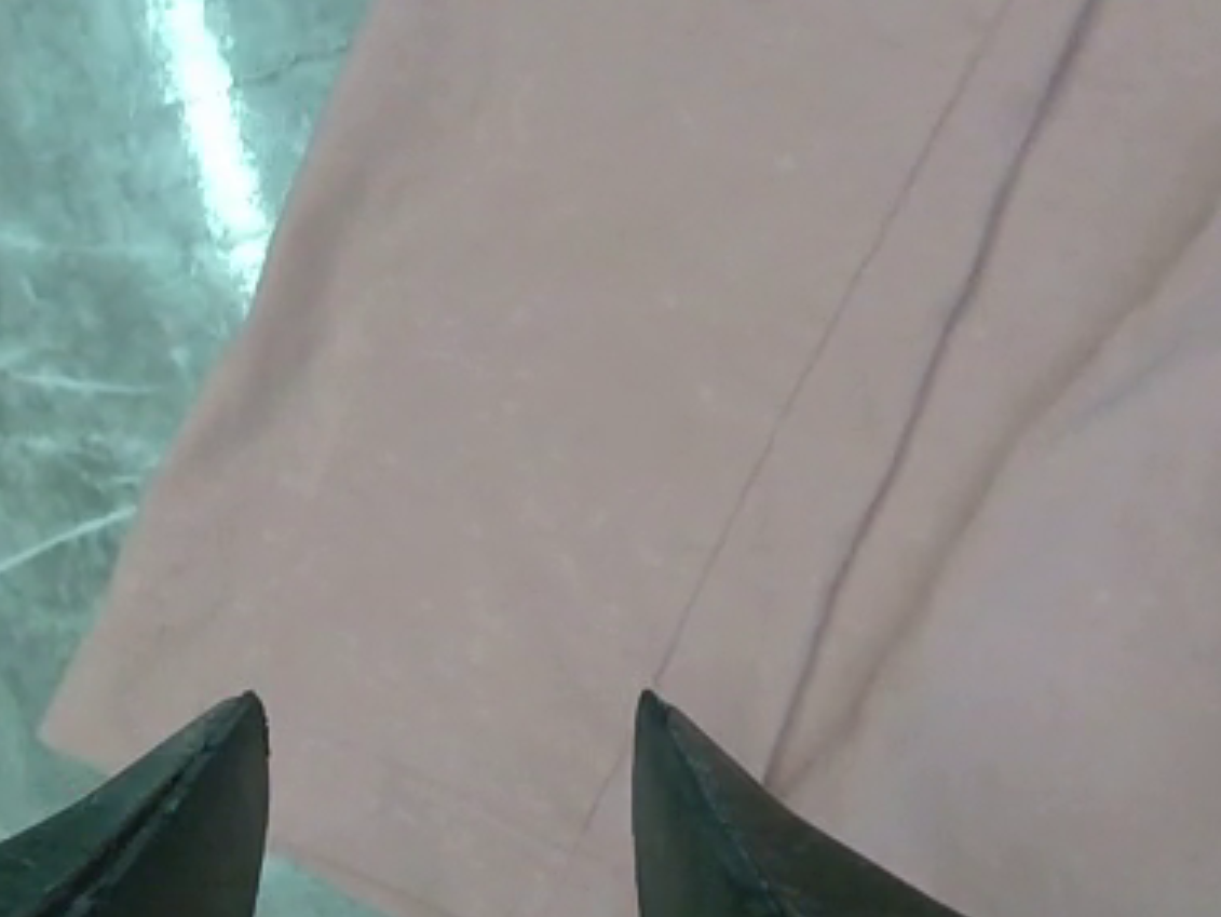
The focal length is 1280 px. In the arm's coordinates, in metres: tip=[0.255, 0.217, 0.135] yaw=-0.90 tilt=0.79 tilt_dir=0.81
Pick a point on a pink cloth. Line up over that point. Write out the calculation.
Pink cloth: pixel (885, 273)
Going straight down, the gripper lands at: (549, 608)
Offset right in the picture ~ 0.068 m
Offset up in the picture ~ 0.069 m
Picture right, in the arm's axes = (cos(yaw), sin(yaw)) = (cos(-0.90), sin(-0.90)) = (0.622, -0.783)
Picture up, in the arm's axes = (-sin(yaw), cos(yaw)) = (0.783, 0.622)
Move = offset right * picture right + offset up * picture up = 0.068 * (0.622, -0.783) + 0.069 * (0.783, 0.622) = (0.096, -0.010) m
Target = tip + move = (0.255, 0.217) + (0.096, -0.010) = (0.351, 0.207) m
Distance to move = sqrt(0.096**2 + (-0.010)**2) = 0.097 m
Already lined up (within 0.02 m)? 0.097 >= 0.02, so no
